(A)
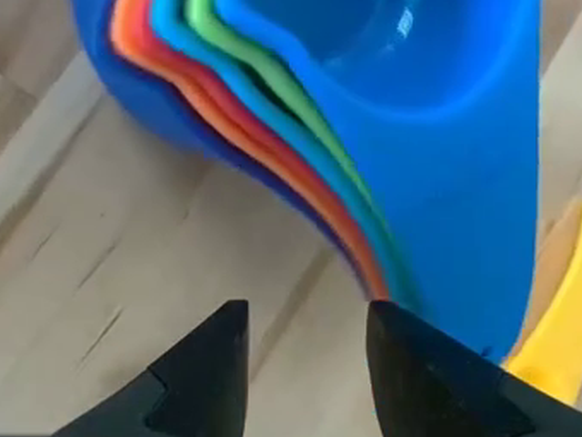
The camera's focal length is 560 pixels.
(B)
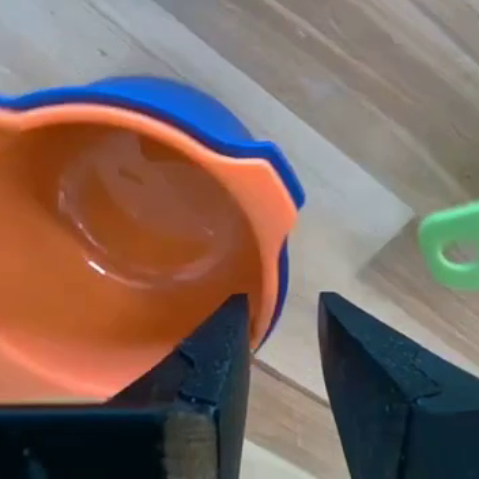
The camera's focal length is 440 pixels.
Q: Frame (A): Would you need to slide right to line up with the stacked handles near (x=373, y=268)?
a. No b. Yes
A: b. Yes
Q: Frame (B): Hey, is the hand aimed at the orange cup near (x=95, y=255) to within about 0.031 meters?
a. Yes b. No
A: b. No
